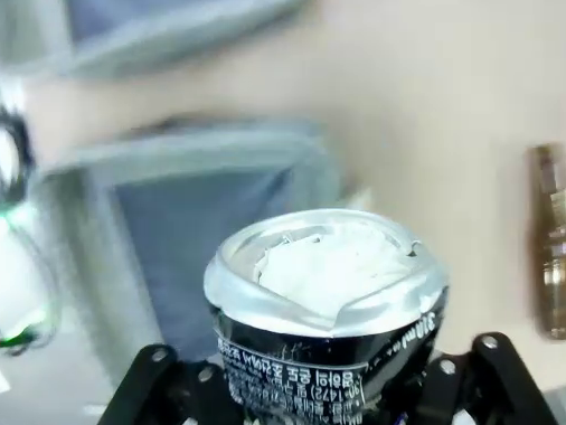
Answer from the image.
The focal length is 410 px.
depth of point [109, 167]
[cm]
33.1 cm

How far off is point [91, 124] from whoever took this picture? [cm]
32.8 cm

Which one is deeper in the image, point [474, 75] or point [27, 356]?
point [27, 356]

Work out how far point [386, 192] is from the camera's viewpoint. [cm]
33.0 cm

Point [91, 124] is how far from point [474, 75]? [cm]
32.6 cm

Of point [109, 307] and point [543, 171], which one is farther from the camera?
point [109, 307]

